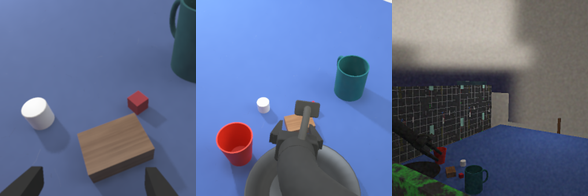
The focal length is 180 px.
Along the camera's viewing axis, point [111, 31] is 0.42 metres out.
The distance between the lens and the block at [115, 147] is 0.20 metres.
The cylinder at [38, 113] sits 0.25 metres from the camera.
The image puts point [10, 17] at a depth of 0.57 metres.
